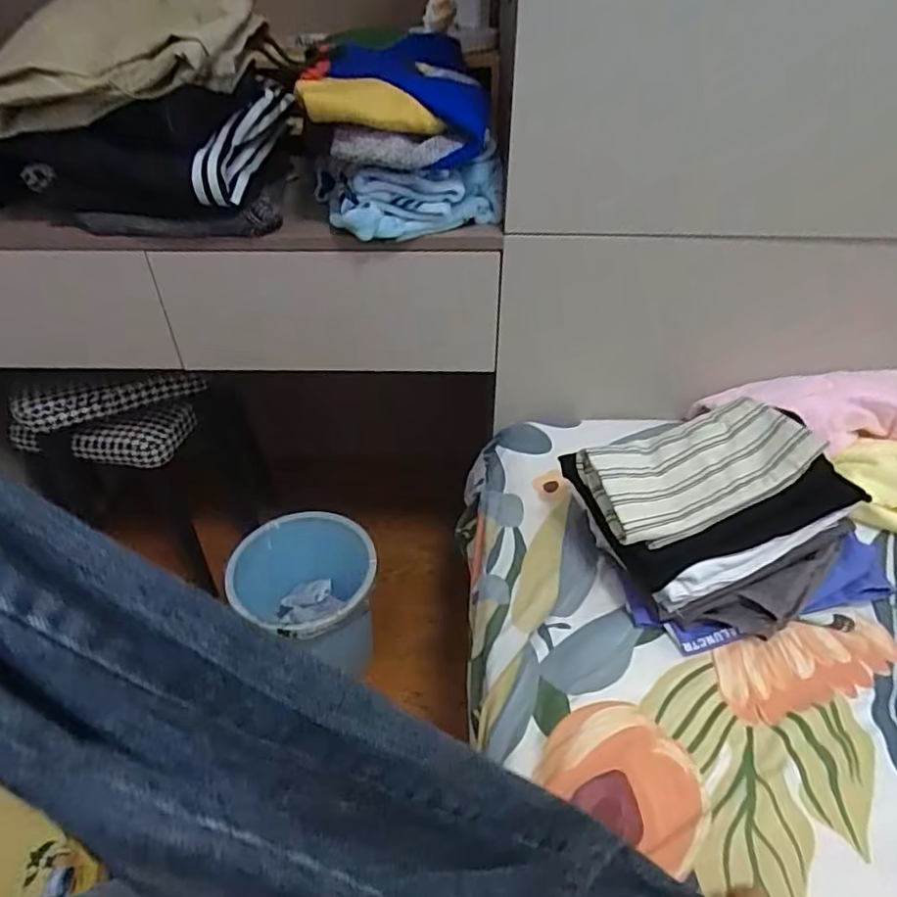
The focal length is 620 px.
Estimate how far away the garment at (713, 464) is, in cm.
63.8
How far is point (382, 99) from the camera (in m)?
0.74
